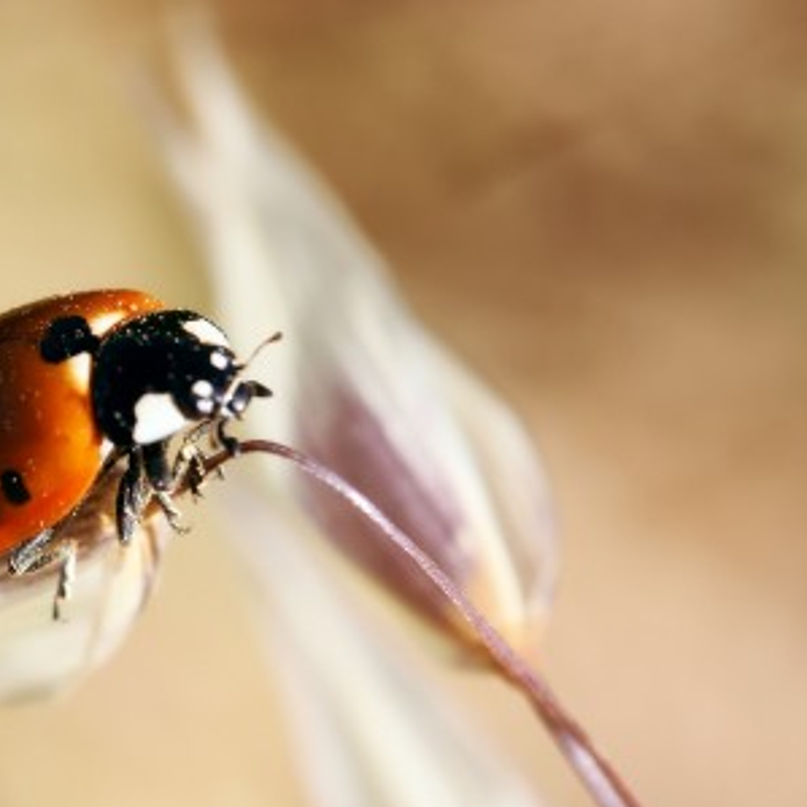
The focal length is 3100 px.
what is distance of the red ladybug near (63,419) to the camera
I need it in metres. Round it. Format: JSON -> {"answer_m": 0.06}
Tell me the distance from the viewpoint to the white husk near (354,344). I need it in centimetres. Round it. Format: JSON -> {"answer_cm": 7}
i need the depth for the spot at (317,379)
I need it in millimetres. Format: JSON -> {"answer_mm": 65}
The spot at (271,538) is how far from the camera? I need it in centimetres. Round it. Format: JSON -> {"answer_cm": 7}
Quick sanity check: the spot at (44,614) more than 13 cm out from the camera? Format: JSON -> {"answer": false}
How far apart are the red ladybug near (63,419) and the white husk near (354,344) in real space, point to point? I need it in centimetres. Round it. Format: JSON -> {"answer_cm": 1}
